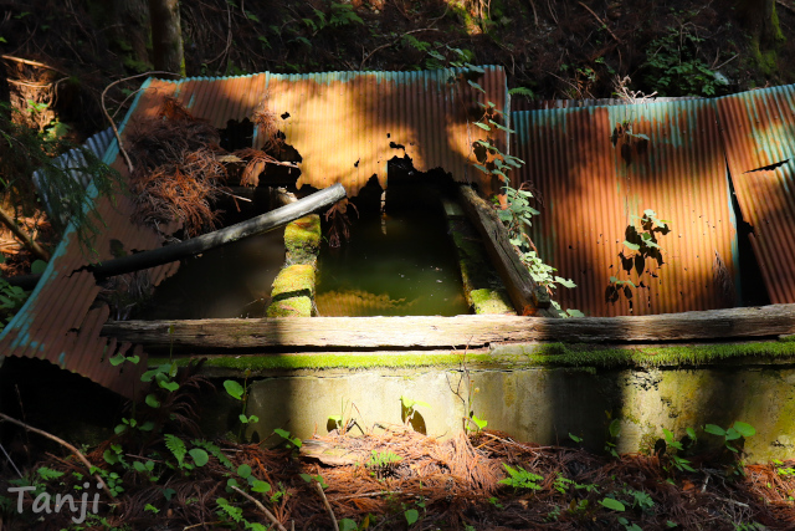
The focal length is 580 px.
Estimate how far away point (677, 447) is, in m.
3.906
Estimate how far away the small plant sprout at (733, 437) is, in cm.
385.0
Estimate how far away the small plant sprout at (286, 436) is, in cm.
361.3
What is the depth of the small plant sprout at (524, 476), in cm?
356.8
